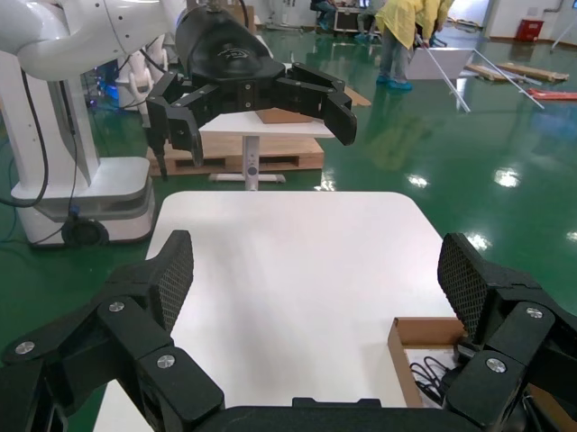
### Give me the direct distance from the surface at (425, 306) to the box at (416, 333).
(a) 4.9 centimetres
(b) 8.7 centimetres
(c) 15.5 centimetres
(b) 8.7 centimetres

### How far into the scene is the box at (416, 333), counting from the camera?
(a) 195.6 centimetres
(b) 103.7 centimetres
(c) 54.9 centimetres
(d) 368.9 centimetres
(c) 54.9 centimetres

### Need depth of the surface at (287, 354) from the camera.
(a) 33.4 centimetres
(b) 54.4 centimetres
(b) 54.4 centimetres

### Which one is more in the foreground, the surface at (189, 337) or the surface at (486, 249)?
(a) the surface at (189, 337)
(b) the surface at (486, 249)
(a) the surface at (189, 337)

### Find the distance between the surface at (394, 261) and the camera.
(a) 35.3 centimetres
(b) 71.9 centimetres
(b) 71.9 centimetres

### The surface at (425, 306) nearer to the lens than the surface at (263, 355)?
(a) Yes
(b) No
(b) No

